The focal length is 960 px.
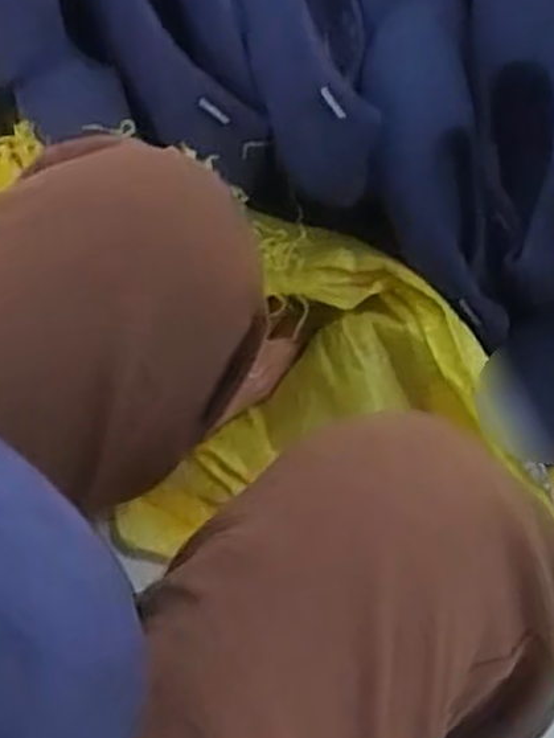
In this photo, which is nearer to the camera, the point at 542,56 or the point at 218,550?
the point at 218,550

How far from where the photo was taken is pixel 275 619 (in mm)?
326

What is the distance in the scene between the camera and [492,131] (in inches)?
27.21

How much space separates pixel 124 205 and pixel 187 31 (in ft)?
1.100

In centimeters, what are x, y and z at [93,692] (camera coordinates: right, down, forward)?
(-4.8, 8.4, 25.7)

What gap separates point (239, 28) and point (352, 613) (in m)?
0.447

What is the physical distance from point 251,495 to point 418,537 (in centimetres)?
6.4

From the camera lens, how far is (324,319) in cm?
75.1

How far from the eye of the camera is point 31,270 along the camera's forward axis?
345 mm

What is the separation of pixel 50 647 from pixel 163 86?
47.2 centimetres

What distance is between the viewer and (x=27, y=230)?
34.9cm

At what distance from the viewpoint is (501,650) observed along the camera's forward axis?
1.212 feet

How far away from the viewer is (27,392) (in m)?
0.347

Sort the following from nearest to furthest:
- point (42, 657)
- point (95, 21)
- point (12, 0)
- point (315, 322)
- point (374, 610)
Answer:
point (42, 657) < point (374, 610) < point (12, 0) < point (95, 21) < point (315, 322)

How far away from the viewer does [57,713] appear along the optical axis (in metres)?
0.253

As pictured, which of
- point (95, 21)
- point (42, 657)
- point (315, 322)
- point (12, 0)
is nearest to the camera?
point (42, 657)

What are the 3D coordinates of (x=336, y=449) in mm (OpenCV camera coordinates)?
(22, 29, 356)

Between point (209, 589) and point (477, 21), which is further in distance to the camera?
point (477, 21)

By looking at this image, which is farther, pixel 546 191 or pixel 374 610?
pixel 546 191

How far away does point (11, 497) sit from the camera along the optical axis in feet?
0.930

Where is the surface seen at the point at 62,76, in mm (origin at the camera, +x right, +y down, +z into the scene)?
(-143, -196, 644)

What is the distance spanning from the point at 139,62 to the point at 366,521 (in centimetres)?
43.2

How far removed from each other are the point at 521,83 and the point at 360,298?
0.195 meters
